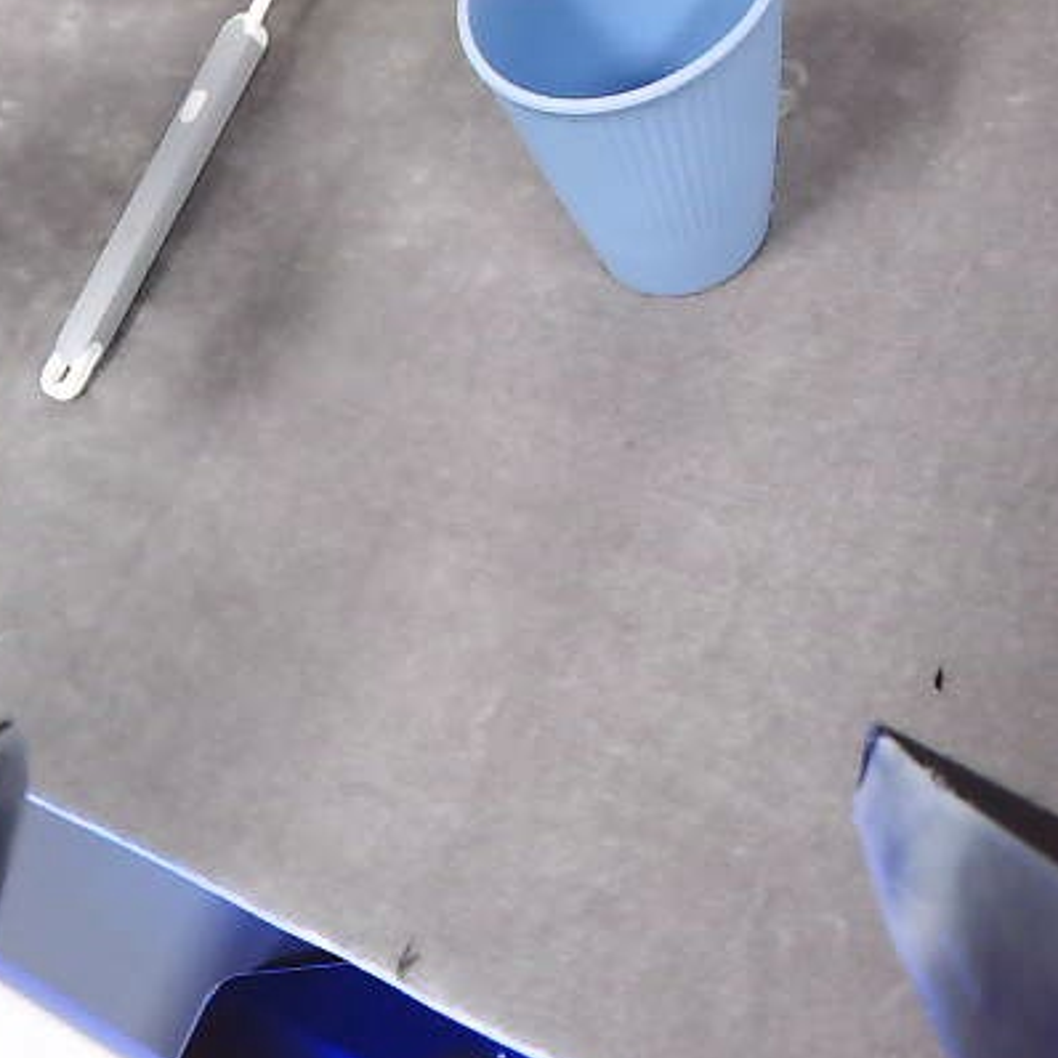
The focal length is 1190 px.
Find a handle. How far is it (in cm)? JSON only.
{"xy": [166, 187], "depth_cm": 45.4}
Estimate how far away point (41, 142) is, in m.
0.503
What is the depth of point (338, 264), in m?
0.429
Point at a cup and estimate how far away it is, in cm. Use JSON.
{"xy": [620, 9], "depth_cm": 34.1}
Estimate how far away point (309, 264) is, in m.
0.433
